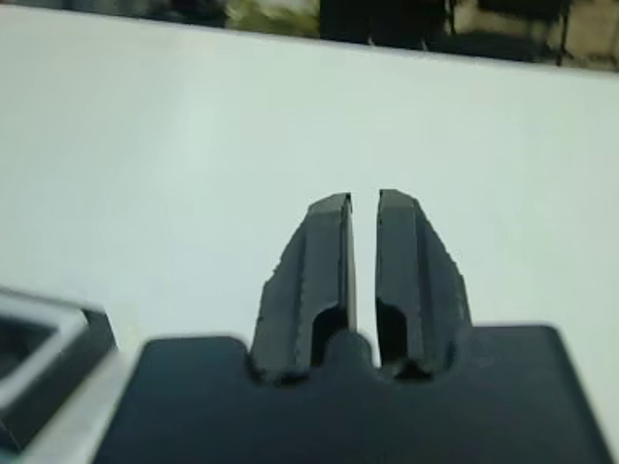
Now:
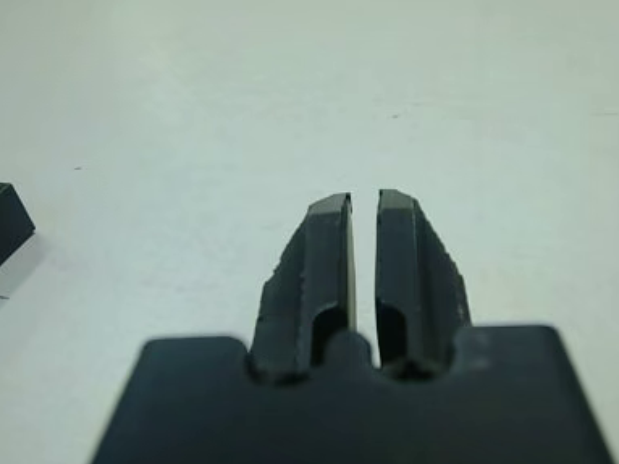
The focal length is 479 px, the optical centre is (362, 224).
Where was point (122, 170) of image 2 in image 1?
[193, 281]
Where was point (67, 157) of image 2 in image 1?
[141, 261]
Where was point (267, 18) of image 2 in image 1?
[323, 112]
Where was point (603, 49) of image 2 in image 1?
out of view
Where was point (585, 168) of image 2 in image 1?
out of view
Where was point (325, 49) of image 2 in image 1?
[380, 153]
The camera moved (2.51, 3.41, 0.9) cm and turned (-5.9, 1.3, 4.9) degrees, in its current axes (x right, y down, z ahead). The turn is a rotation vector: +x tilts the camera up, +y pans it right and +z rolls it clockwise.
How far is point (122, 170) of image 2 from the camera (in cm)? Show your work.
Match in image 1: (193, 281)
Lens distortion: small
Corrected for the turn = (193, 281) rotated by (5.9, -1.3, -4.9) degrees = (186, 246)
Disparity in y = 246 - 170 = 76 px
Pixels from centre = 246 - 224 = 22 px
Depth = (focal length · move down - pixels from centre · move ahead) / disparity = (479 · 3.41 - 22 · 0.9) / 76 = (1633.39 - 19.8) / 76 = 1613.59 / 76 = 21.2 cm
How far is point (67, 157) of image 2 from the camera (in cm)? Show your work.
Match in image 1: (141, 261)
Lens distortion: small
Corrected for the turn = (141, 261) rotated by (5.9, -1.3, -4.9) degrees = (131, 231)
Disparity in y = 231 - 157 = 74 px
Pixels from centre = 231 - 224 = 7 px
Depth = (focal length · move down - pixels from centre · move ahead) / disparity = (479 · 3.41 - 7 · 0.9) / 74 = (1633.39 - 6.3) / 74 = 1627.09 / 74 = 22.0 cm
